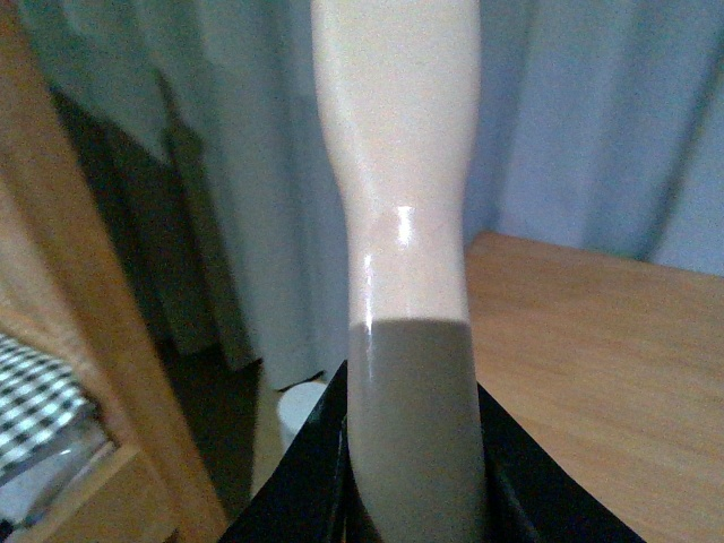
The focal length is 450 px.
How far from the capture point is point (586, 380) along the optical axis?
43.0cm

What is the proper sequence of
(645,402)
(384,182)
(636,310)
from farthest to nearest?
(636,310), (645,402), (384,182)

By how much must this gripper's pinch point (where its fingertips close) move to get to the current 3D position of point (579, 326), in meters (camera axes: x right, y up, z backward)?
(0.232, -0.032, -0.394)

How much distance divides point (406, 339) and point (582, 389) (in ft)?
1.349

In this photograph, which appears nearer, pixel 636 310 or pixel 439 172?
pixel 439 172

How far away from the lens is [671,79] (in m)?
0.499

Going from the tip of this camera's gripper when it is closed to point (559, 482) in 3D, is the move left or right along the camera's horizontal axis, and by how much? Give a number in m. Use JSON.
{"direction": "right", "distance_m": 0.021}

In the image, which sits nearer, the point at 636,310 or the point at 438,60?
the point at 438,60

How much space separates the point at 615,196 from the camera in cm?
59.6

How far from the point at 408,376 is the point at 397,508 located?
0.020m

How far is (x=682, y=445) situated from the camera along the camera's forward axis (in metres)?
0.372

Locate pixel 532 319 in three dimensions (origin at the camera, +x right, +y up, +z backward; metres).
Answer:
(0.192, -0.048, -0.506)

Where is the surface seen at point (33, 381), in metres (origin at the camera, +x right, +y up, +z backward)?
(-0.335, -0.107, -0.454)

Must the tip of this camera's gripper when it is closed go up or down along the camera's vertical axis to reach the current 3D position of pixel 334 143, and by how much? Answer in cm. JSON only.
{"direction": "up", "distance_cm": 5.0}

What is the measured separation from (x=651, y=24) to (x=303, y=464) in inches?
23.56

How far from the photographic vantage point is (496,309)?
0.525 m

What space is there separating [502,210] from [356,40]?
625mm

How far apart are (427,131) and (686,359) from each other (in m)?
0.493

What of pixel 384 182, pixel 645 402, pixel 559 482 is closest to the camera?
pixel 559 482

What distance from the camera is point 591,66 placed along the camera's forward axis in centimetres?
52.2

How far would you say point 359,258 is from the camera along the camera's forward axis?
8.5cm

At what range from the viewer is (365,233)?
0.085 m

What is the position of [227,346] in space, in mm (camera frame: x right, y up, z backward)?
(-268, -140, -899)

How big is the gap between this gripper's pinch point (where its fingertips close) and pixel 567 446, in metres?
0.340

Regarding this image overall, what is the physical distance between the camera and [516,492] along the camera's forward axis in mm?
63

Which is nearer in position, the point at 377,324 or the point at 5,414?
the point at 377,324

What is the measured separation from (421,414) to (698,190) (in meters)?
0.633
